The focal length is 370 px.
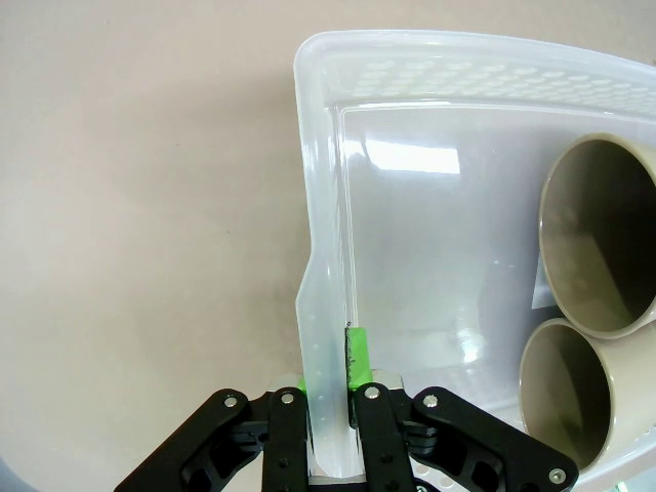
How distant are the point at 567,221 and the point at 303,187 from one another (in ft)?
0.451

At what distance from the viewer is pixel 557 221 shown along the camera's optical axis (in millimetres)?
164

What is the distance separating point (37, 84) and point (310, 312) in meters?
0.223

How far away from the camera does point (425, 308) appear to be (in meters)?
0.187

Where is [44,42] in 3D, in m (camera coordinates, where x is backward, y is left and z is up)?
(-0.157, 0.178, 0.131)

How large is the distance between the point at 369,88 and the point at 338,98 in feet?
0.055

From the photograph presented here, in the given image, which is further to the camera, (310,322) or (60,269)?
(60,269)

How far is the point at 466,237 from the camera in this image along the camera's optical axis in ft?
0.578

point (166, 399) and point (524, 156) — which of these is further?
point (166, 399)

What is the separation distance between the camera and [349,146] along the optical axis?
166mm

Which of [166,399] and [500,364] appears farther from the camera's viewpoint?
[166,399]

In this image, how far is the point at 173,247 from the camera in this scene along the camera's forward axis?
194mm

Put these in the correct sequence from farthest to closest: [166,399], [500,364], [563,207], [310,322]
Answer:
1. [166,399]
2. [500,364]
3. [563,207]
4. [310,322]

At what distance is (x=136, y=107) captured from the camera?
0.560 feet

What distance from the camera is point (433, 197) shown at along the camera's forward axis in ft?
0.561

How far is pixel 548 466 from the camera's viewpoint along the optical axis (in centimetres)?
6.8

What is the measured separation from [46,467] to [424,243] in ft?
1.491

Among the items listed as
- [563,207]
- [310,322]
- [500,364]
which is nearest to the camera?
[310,322]

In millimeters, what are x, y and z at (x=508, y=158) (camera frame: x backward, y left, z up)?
(-165, -89, 46)

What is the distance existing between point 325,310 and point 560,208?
133mm

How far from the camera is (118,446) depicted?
0.818ft

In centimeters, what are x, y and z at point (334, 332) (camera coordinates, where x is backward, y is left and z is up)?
(-11.6, -0.2, -2.6)

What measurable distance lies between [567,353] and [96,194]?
27.6 centimetres
